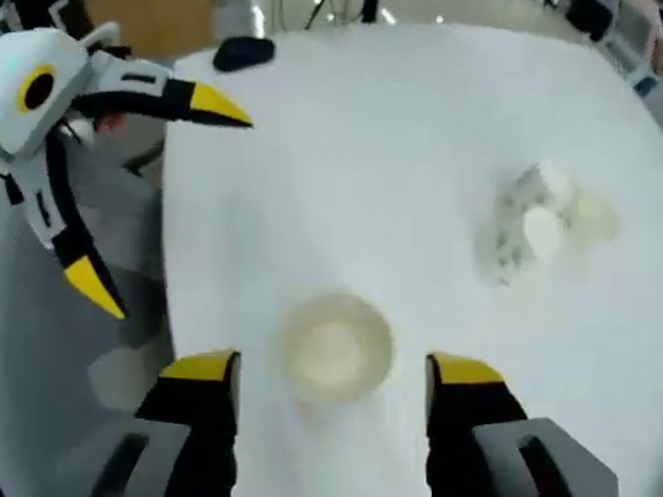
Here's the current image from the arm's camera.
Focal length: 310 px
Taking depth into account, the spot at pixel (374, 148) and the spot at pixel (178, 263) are 9.8 inches apart.
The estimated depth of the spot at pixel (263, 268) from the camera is 11.3 inches.
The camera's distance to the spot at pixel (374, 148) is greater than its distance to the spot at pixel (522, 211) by 2.7 inches.
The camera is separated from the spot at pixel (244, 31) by 61.4 inches.
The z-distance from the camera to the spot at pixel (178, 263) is 11.1 inches.
